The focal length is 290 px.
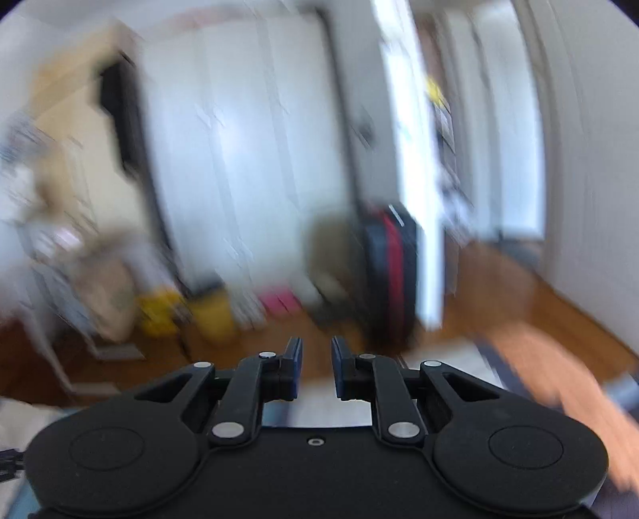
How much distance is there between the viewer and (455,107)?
2.05 metres

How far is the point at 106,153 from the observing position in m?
1.32

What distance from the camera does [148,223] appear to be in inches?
59.86

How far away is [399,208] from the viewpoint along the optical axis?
1.09m

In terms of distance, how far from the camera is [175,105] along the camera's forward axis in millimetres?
1239

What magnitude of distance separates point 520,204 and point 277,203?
1975mm

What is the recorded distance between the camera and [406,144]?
1027 millimetres

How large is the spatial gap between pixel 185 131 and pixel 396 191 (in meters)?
1.09

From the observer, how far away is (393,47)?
2.849ft

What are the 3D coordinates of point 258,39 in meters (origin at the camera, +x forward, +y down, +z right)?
(1.240, -1.336, -0.320)

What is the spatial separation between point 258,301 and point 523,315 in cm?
143.4

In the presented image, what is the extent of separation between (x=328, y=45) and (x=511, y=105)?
1.56 m

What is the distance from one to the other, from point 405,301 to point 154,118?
1489 mm

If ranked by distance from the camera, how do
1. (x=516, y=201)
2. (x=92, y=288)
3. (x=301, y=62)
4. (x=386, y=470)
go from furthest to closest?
(x=516, y=201) → (x=301, y=62) → (x=92, y=288) → (x=386, y=470)

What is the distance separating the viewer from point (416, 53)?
0.89 meters

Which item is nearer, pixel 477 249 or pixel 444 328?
pixel 444 328

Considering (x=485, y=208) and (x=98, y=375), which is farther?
(x=485, y=208)

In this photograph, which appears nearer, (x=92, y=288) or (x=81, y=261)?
(x=92, y=288)

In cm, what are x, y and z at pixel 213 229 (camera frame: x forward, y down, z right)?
(154.6, -27.6, -55.4)

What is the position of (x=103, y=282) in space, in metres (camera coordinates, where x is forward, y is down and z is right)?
(1.166, 0.008, -1.007)

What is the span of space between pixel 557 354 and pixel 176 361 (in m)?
1.43

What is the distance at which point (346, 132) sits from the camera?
5.256 feet

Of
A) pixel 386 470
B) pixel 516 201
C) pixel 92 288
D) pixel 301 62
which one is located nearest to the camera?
pixel 386 470
